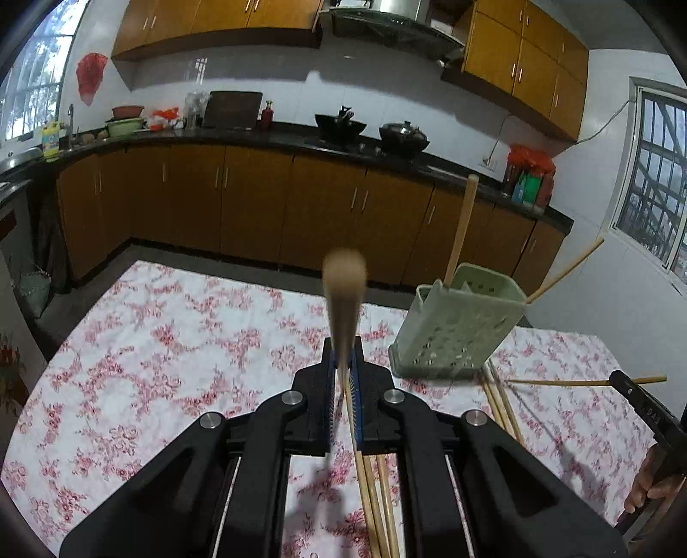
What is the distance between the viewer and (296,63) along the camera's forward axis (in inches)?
54.02

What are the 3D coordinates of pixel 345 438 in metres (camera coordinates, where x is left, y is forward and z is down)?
(-0.003, 0.232, 0.160)

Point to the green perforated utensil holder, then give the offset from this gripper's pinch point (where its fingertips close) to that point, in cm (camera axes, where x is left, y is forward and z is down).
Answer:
(455, 326), offset (-12.3, 13.7, 1.8)

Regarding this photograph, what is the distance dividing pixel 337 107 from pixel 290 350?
5.818 feet

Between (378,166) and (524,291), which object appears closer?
(378,166)

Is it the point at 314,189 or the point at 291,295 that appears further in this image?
the point at 314,189

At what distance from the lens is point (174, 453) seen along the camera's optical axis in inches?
1.87

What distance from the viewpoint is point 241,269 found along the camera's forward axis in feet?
5.034

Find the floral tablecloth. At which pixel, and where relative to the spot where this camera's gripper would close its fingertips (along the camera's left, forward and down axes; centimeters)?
(172, 344), offset (20.8, 13.8, 4.5)

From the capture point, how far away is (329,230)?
4.764ft

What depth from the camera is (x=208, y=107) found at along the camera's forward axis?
1.439 meters

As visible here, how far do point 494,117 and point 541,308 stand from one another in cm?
153.6

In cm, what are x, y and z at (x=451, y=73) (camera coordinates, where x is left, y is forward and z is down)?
(-72.1, 125.3, -136.5)

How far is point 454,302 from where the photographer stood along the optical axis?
0.244 meters

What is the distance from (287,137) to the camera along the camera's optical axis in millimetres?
1402

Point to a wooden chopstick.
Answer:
[344,292]

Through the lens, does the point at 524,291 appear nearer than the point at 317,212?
No

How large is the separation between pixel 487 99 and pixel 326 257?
1.713 m

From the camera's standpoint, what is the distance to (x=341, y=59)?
4.481 ft

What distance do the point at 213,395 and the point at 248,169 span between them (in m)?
1.286
